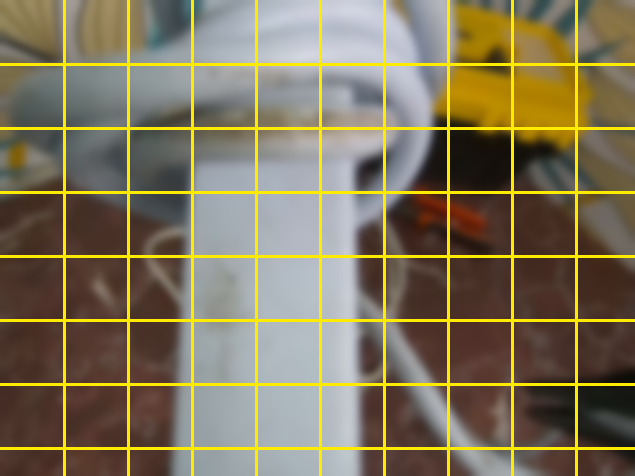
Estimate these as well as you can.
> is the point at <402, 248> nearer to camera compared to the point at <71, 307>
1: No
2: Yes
1
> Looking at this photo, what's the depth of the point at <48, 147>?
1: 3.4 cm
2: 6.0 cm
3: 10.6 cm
2
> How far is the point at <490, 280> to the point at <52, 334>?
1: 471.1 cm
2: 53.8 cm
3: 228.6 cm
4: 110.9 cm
2
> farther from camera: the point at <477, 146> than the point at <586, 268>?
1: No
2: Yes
1
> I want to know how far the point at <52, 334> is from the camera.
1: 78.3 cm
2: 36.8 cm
2
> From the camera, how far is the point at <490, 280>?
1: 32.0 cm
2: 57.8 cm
2
